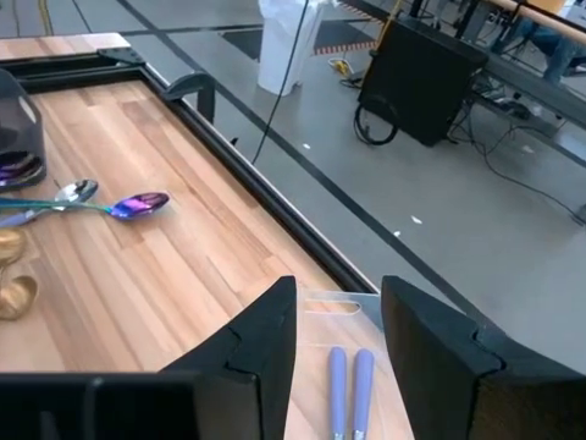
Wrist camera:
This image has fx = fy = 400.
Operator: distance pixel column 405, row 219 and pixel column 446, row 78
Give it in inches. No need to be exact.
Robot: 35 inches
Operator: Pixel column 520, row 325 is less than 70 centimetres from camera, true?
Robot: no
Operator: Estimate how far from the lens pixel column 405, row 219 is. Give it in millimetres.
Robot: 1984 millimetres
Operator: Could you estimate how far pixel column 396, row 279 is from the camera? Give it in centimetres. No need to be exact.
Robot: 10 centimetres
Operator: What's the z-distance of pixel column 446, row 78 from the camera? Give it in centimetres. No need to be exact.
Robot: 222 centimetres
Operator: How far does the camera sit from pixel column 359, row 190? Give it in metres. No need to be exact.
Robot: 2.08 metres
